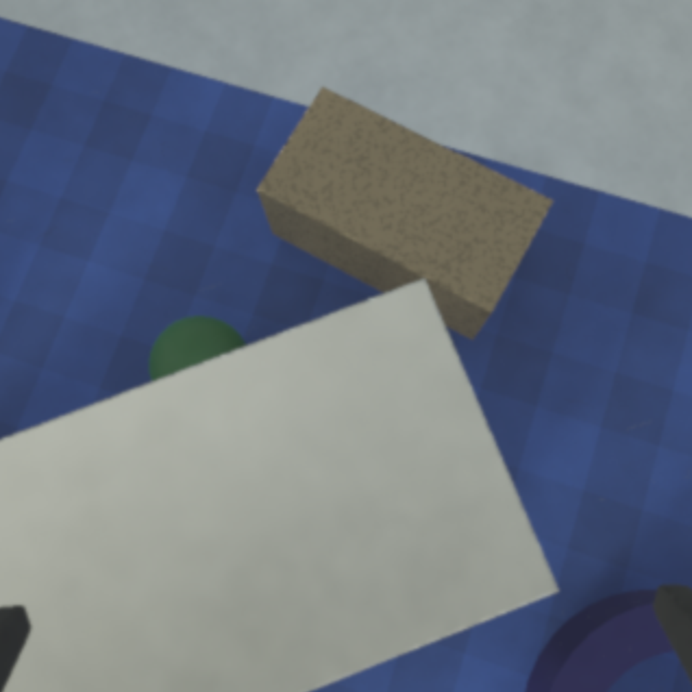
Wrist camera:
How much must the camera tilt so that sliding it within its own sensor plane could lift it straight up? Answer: 76 degrees
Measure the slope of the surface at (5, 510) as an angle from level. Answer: 0 degrees
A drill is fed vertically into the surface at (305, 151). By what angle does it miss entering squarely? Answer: 0 degrees
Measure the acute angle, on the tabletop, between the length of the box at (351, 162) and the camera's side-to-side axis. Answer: 30 degrees
